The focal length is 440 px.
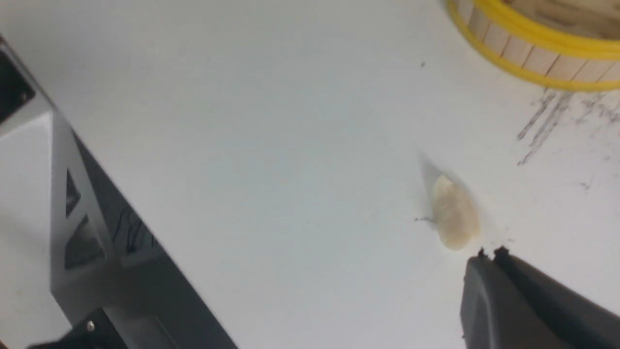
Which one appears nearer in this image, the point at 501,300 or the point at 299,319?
the point at 501,300

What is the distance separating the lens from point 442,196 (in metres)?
0.351

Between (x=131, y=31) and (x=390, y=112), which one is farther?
(x=131, y=31)

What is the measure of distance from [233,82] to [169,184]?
0.362 ft

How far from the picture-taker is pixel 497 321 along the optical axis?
0.084 metres

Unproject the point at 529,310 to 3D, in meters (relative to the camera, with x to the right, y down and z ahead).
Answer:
(0.041, 0.025, 0.086)

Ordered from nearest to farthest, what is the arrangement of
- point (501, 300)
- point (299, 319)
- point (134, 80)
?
point (501, 300)
point (299, 319)
point (134, 80)

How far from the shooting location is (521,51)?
336mm

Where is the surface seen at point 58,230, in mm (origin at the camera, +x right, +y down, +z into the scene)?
(-292, 54, 496)

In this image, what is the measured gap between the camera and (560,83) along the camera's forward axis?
0.350 metres

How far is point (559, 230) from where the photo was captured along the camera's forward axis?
33.3cm

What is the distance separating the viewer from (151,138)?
40.9 centimetres

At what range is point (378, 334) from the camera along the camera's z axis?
337 mm

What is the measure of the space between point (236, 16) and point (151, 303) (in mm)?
287

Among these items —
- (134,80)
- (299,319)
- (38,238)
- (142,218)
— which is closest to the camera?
(299,319)

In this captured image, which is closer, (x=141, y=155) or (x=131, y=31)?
(x=141, y=155)

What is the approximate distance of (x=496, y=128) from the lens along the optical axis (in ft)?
1.179

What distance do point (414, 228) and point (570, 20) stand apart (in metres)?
0.201

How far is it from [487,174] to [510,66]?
91 millimetres

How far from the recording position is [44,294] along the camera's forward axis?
19.04 inches

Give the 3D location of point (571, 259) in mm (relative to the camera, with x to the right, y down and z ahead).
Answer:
(187, 57, 327)

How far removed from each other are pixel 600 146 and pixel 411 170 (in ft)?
0.476

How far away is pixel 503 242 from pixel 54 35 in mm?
477
